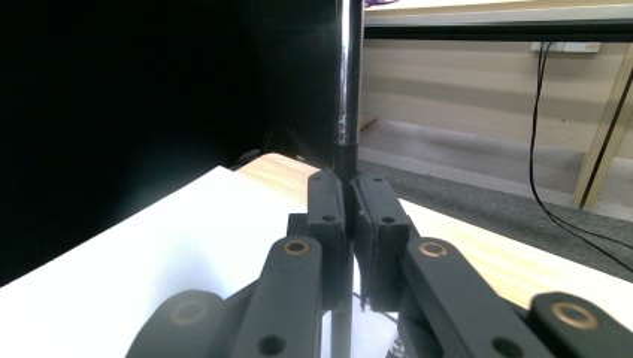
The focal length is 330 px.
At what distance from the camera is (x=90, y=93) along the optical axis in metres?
0.764

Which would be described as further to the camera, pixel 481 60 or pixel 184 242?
pixel 481 60

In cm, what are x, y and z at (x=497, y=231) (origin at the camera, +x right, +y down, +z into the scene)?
(68.9, 20.4, 122.2)

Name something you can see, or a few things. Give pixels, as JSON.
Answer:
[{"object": "dark shaft", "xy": [347, 97]}]

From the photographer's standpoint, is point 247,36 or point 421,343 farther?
point 247,36

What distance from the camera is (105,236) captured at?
0.418m

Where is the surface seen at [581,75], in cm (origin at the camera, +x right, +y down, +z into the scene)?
(83.9, -32.5, 101.7)

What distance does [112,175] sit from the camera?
83.4 centimetres

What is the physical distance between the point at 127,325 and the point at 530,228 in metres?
1.331

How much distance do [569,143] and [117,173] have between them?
57.19 inches

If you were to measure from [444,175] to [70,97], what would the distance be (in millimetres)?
1432

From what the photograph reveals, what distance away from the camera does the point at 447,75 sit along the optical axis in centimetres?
127.7

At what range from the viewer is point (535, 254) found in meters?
0.321

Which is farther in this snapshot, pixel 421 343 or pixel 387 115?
pixel 387 115

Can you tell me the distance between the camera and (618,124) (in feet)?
3.379

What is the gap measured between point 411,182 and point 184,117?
1.048 metres

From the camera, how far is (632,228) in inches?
44.47

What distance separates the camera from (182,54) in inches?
37.26
